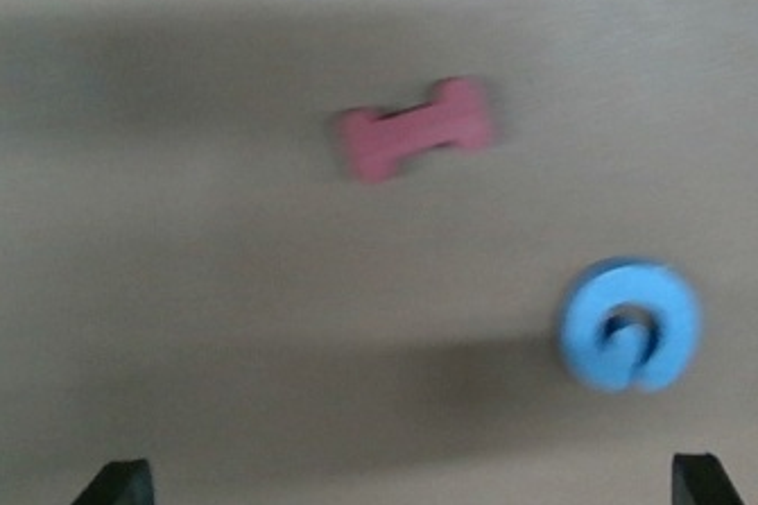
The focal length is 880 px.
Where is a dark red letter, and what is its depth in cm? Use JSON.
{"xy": [415, 132], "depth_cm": 20.1}
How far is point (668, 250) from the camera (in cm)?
21.5
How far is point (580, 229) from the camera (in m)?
0.21
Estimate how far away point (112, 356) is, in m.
0.21
